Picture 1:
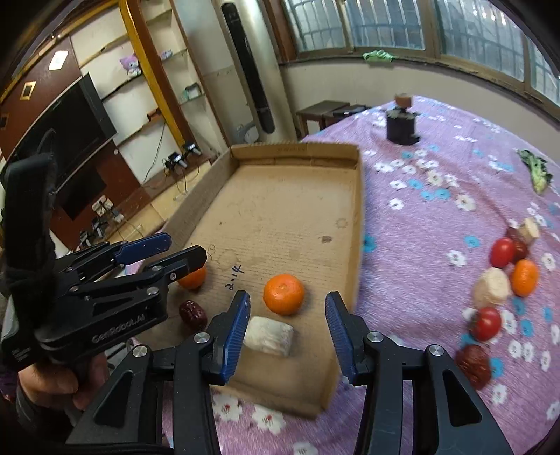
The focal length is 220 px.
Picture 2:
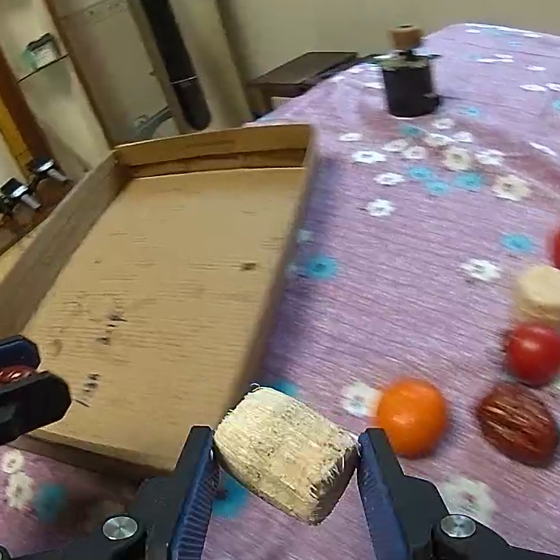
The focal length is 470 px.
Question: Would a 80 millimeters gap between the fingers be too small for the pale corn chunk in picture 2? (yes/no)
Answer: No

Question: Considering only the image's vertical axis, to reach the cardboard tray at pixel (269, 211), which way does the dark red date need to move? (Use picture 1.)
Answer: Up

